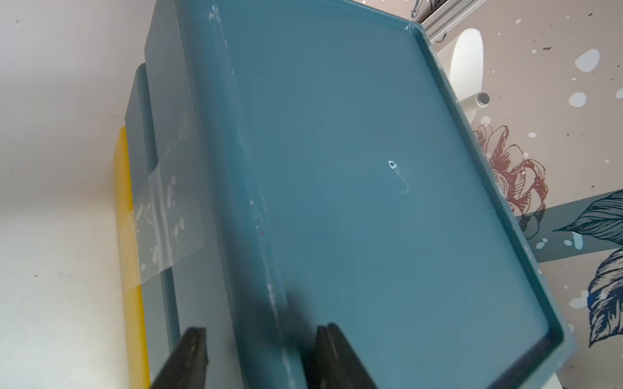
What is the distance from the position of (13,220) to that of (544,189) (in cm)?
82.4

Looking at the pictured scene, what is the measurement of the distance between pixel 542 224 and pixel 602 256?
90 millimetres

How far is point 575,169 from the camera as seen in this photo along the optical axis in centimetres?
64.7

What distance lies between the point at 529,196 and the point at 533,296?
1.910 feet

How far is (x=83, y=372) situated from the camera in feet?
0.743

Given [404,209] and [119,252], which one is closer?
[404,209]

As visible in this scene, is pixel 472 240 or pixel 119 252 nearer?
pixel 472 240

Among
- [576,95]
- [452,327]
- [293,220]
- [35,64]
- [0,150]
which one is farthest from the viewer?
[576,95]

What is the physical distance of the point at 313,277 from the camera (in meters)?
0.114

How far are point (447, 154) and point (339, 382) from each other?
0.530 feet

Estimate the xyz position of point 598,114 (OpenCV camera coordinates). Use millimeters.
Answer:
(482, -133, 610)

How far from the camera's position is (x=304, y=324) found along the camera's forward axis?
4.14 inches

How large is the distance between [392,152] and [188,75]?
109 millimetres

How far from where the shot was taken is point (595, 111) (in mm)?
612

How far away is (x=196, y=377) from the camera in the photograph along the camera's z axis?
83 millimetres

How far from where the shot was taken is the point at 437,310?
0.151 meters

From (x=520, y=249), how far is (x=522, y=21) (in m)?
0.636

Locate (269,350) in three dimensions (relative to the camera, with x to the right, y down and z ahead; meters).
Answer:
(-0.012, 0.039, 0.087)

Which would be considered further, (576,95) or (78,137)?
(576,95)

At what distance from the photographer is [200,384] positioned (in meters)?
0.089

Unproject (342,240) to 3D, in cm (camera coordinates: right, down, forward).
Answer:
(1.1, 1.6, 12.9)

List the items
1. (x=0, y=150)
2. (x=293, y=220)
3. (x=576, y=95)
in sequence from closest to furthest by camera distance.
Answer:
(x=293, y=220)
(x=0, y=150)
(x=576, y=95)

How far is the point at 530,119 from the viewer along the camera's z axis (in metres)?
0.678
